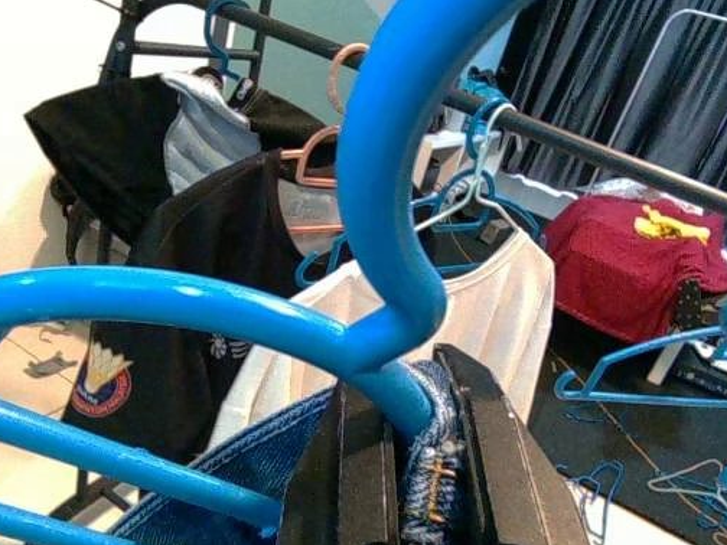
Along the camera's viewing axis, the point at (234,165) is 20.5 in out.
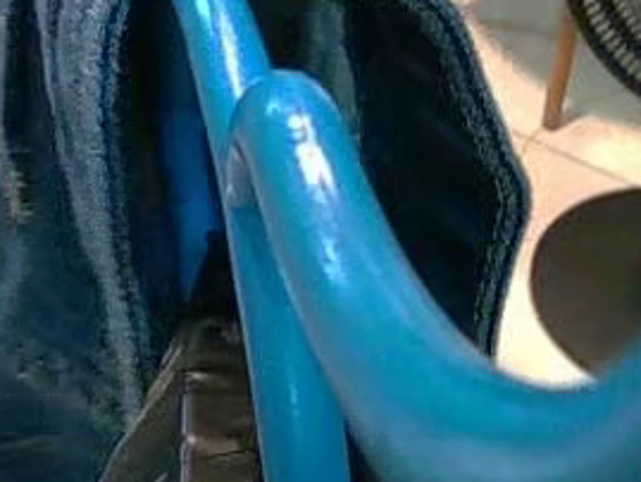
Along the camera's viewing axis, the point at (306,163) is 2.6 in out.
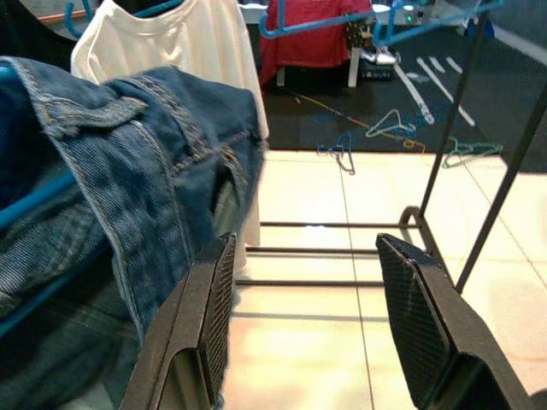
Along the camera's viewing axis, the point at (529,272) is 38.2 in out.
